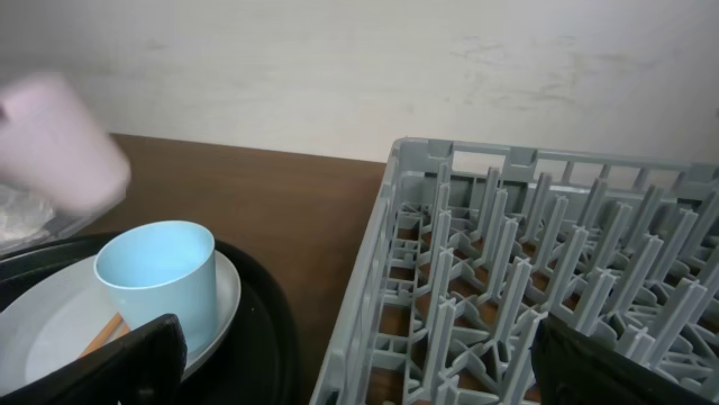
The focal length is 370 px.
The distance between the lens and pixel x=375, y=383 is 27 cm.
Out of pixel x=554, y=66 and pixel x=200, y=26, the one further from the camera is pixel x=200, y=26.
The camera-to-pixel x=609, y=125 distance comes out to 53 cm.
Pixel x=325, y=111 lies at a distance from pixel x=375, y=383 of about 46 cm.
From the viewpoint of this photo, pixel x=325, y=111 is 62 cm away.
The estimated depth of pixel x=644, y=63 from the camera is 49 cm.
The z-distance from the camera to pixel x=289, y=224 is 46 cm.
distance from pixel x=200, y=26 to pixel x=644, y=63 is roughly 66 cm
